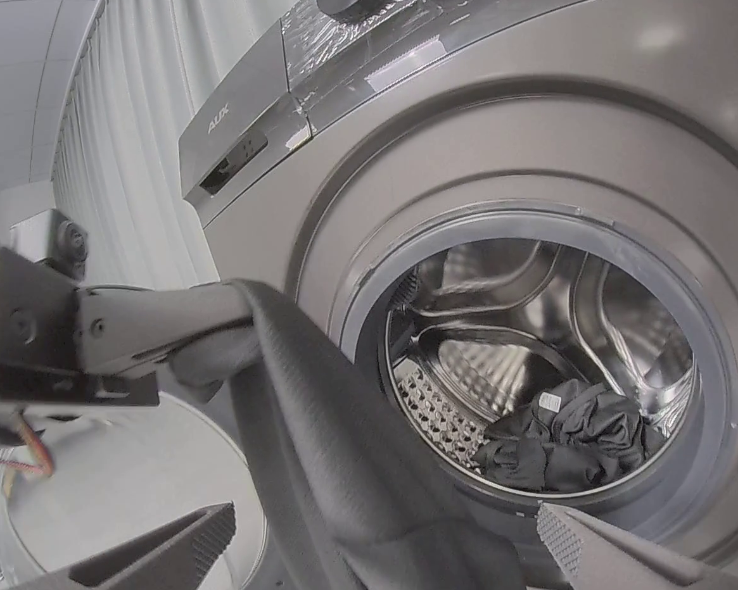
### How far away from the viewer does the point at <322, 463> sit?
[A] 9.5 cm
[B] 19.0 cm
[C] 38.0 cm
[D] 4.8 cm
[A]

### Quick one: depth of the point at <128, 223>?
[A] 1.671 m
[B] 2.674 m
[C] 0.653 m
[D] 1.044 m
[A]

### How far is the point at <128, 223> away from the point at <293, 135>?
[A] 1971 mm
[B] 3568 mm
[A]

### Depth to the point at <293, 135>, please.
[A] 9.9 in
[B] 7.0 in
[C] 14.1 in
[A]

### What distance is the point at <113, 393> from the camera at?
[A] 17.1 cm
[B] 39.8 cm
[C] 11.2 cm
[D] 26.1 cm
[C]

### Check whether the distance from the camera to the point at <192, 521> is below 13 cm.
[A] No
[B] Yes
[B]

